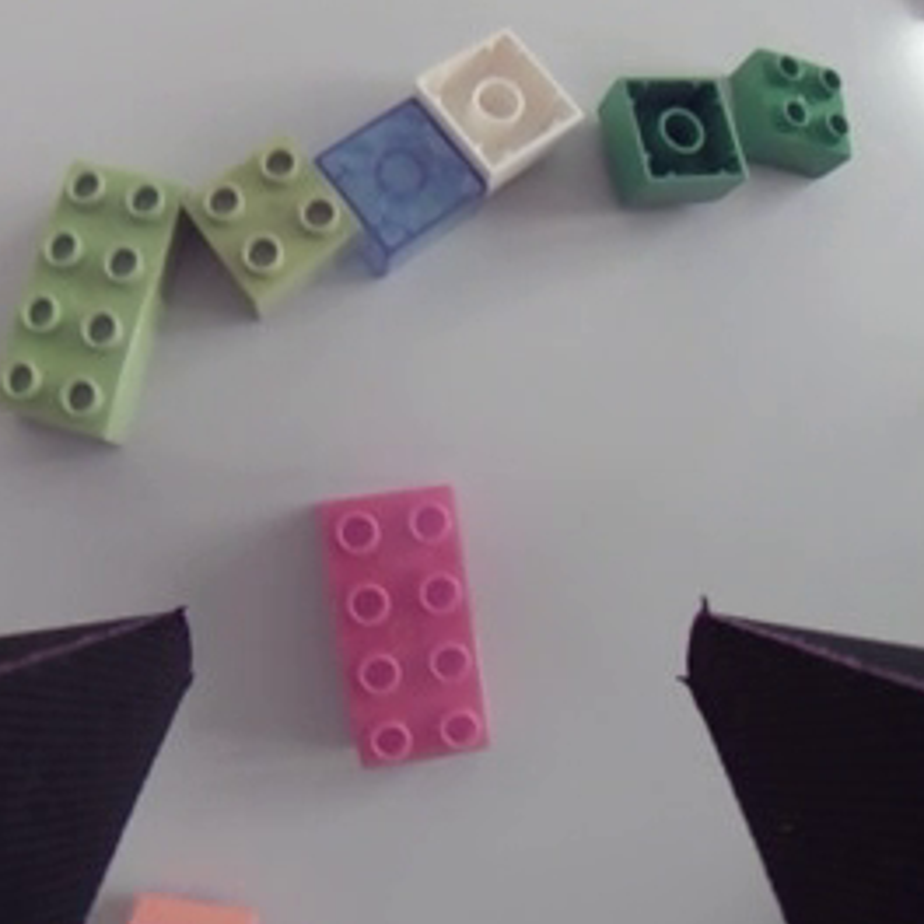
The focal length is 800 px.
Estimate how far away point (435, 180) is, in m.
0.185
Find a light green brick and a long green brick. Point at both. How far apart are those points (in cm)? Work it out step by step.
Light green brick: pixel (271, 218), depth ≈ 17.8 cm
Long green brick: pixel (85, 323), depth ≈ 16.7 cm
Difference in the image plane ≈ 4.8 cm
Depth difference = 17.8 - 16.7 = 1.1 cm
Total distance = sqrt(difference in the image plane^2 + depth difference^2) = sqrt(4.8^2 + 1.1^2) = 4.9 cm
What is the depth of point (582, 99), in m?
0.214
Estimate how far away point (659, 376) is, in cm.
20.9
